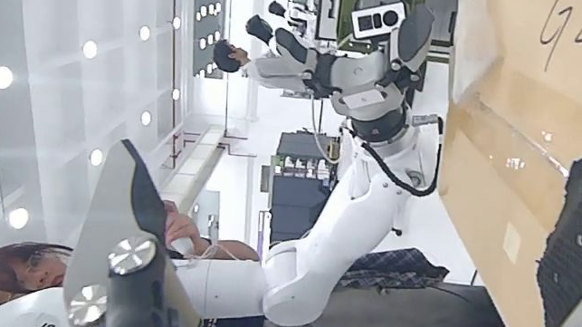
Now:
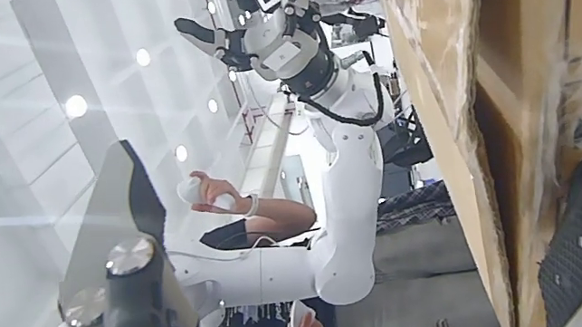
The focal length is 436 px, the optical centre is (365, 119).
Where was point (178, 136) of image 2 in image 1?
[99, 139]
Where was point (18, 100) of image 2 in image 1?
out of view
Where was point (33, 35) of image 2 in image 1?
out of view
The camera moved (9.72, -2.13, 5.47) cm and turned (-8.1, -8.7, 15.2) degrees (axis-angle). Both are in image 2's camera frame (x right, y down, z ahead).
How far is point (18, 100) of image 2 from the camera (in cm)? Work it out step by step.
In image 1: out of view, so can't triangulate
Estimated depth ≈ 437.7 cm
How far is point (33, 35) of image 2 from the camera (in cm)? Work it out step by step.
In image 1: out of view, so can't triangulate
Estimated depth ≈ 460.3 cm
